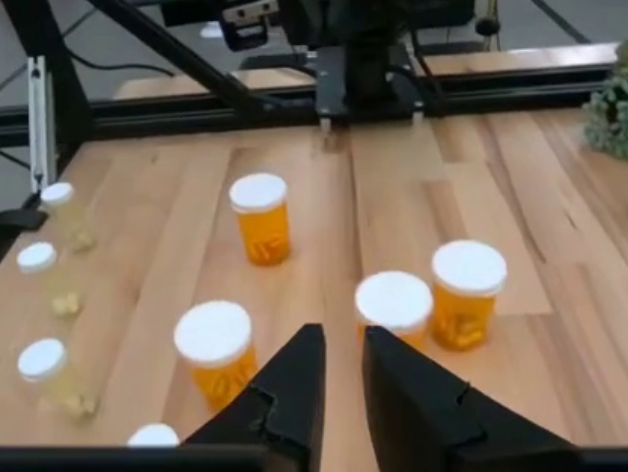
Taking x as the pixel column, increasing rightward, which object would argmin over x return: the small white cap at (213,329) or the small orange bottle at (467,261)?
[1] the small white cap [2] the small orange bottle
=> 1
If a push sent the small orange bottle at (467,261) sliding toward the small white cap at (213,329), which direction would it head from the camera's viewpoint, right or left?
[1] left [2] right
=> 1
